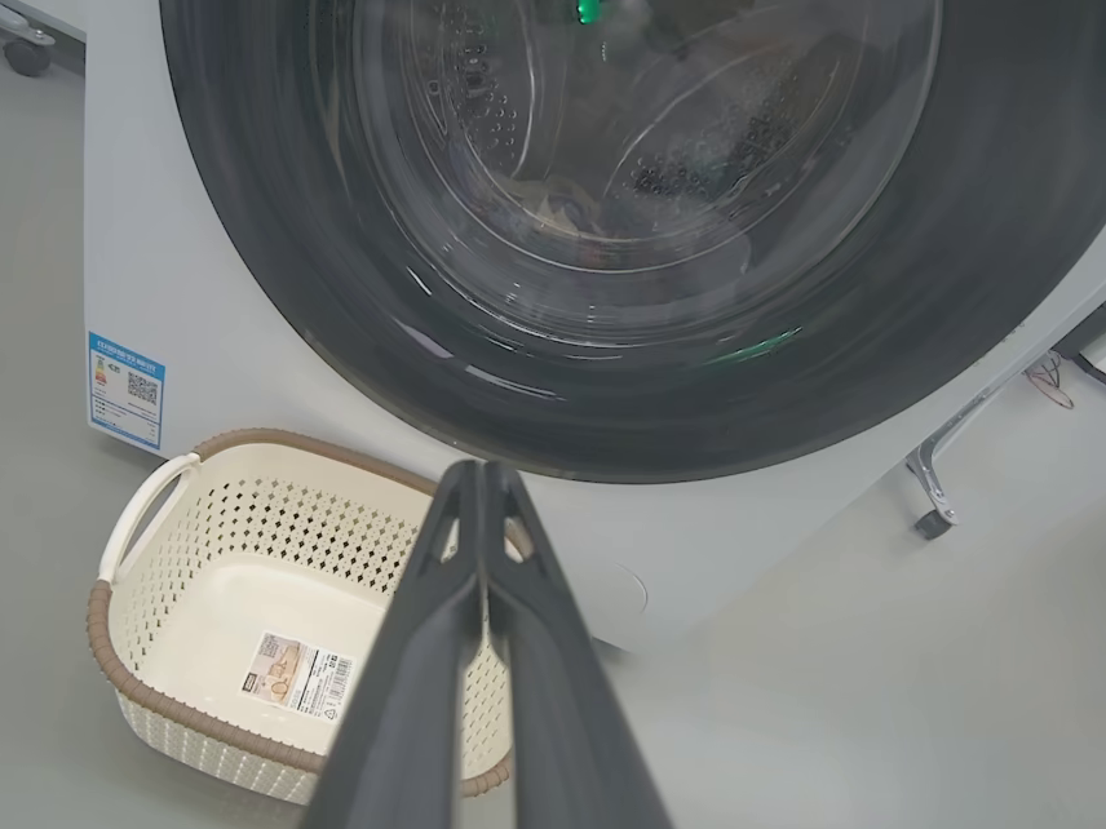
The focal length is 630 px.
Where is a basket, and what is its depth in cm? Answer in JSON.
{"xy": [208, 571], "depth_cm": 50.3}
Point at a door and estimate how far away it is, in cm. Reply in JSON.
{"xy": [1035, 233], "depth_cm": 29.5}
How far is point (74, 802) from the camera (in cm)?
37.7
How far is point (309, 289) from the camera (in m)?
0.417
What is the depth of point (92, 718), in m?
0.409
